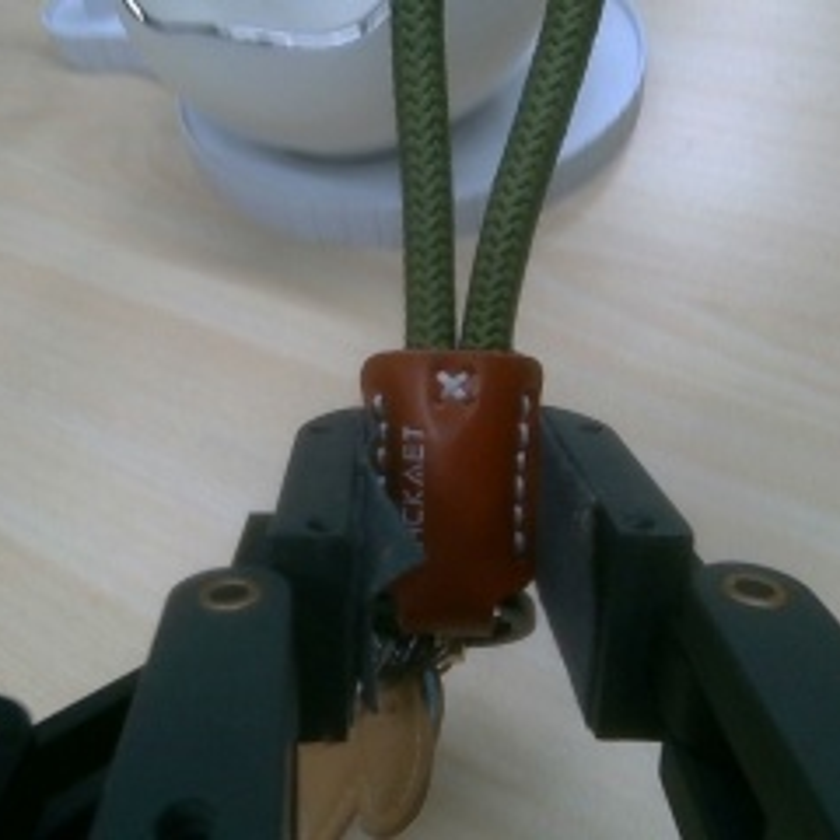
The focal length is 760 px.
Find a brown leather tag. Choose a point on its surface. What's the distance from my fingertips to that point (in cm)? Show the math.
Where the fingertips would meet: pixel (440, 463), depth ~ 11.2 cm
Brown leather tag: pixel (449, 397), depth ~ 7.8 cm
Ahead = object depth - fingertip depth = 7.8 - 11.2 = -3.4 cm
Right of the fingertips ~ -0.2 cm
Down from the fingertips ~ -0.9 cm
Straight-line distance = sqrt(ahead**2 + right**2 + down**2) = sqrt((-3.4)**2 + (-0.2)**2 + (-0.9)**2) = 3.5 cm
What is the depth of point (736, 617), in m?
0.06
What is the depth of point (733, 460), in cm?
18.1
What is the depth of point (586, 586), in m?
0.07
